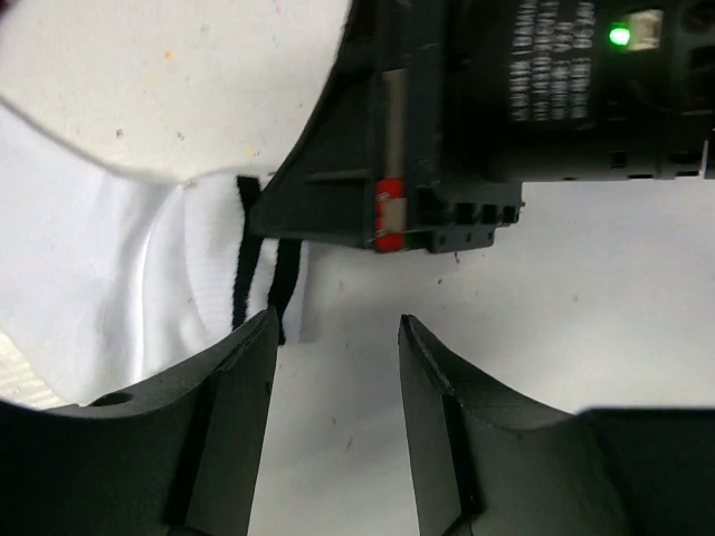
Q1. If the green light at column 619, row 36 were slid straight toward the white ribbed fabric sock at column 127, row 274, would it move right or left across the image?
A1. left

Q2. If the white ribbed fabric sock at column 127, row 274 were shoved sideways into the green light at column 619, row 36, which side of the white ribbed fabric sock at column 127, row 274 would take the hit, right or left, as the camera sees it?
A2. right

